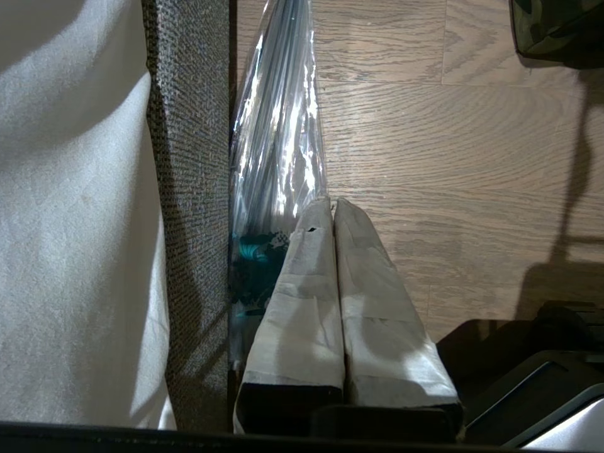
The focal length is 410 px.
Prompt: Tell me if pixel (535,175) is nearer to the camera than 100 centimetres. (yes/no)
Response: Yes

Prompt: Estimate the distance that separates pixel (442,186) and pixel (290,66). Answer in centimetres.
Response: I get 24.8 centimetres.

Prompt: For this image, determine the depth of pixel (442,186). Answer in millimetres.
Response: About 537 millimetres.

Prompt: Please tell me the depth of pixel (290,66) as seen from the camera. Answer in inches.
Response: Pixel (290,66) sits about 19.7 inches away.

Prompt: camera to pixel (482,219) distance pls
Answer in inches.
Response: 21.3 inches or so.

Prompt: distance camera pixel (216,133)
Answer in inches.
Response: Close to 14.0 inches.

